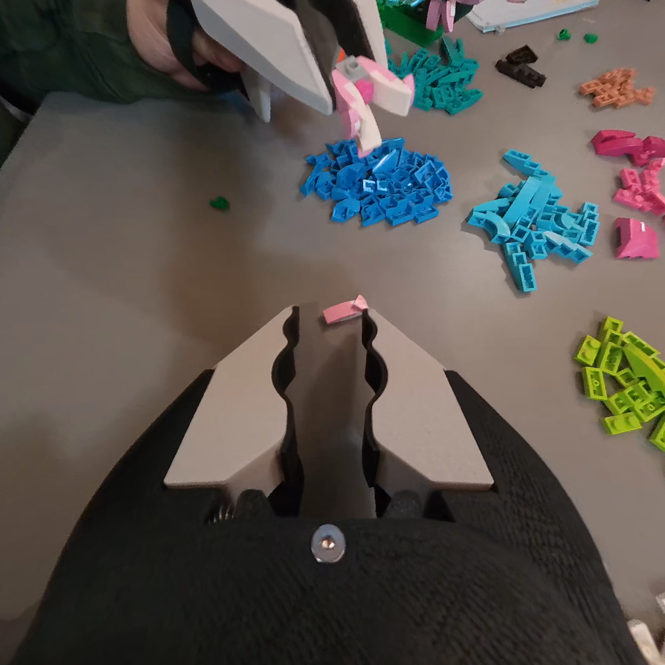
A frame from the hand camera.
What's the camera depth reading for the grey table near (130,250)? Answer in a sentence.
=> The grey table near (130,250) sits about 17.5 cm away.
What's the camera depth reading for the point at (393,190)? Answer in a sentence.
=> The point at (393,190) sits about 19.5 cm away.
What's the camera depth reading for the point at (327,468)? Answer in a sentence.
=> The point at (327,468) sits about 13.7 cm away.
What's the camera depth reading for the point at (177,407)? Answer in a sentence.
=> The point at (177,407) sits about 8.1 cm away.
